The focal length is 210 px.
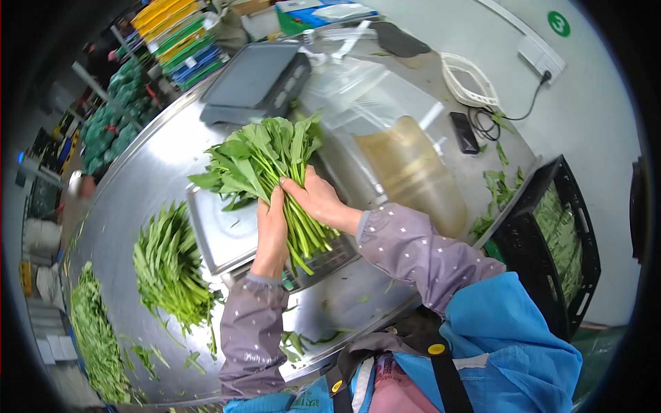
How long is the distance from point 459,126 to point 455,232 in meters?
0.38

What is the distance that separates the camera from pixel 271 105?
1.781 feet

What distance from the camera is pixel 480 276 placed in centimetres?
19.4

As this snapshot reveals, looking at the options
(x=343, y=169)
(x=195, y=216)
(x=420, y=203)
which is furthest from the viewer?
(x=343, y=169)

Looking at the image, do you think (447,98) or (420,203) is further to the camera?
(447,98)

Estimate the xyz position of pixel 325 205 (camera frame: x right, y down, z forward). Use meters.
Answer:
(0.002, -0.008, 0.303)

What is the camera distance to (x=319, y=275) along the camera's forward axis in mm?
464

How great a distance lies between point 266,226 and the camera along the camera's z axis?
29.2 cm

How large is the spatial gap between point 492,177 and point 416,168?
1.024 ft

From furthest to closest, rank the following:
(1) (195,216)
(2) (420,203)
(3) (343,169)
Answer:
(3) (343,169) → (2) (420,203) → (1) (195,216)

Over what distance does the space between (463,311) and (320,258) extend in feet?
1.05

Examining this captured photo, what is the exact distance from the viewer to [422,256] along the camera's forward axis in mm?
244

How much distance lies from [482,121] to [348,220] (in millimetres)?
736

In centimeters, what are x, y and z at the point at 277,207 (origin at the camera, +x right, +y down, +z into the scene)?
(-6.9, -0.5, 30.7)

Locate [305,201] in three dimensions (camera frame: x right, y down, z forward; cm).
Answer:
(-2.7, -1.4, 31.0)

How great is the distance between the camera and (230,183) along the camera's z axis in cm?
37.1

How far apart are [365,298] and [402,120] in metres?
0.51

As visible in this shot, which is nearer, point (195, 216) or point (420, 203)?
point (195, 216)

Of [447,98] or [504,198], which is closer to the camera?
[504,198]

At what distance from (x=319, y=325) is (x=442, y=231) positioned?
401 millimetres

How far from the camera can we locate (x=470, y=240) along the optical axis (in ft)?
1.64

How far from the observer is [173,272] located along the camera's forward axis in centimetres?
44.2

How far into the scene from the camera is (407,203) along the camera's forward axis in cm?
52.1
